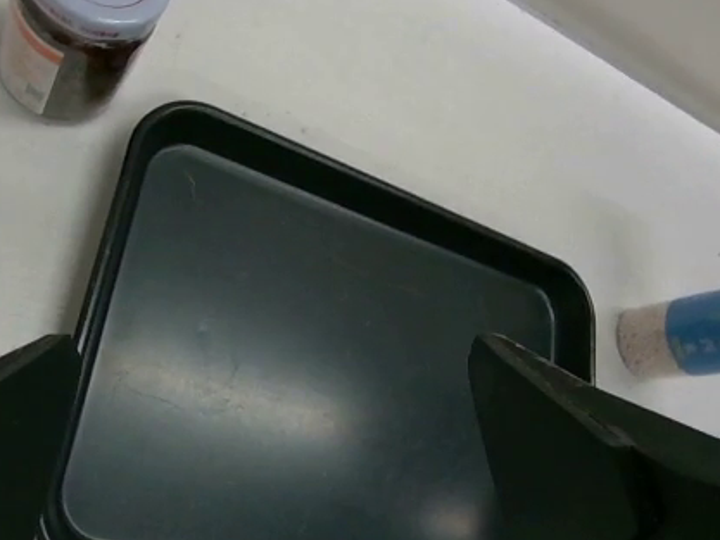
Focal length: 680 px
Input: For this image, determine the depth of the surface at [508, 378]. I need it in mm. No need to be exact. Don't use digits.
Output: One hundred twenty-eight millimetres
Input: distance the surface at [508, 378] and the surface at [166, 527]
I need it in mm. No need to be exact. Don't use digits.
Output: Two hundred forty-two millimetres
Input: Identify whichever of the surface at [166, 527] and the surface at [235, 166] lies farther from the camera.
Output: The surface at [235, 166]
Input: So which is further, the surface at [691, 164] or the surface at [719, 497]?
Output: The surface at [691, 164]
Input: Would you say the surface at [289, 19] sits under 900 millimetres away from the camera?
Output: Yes
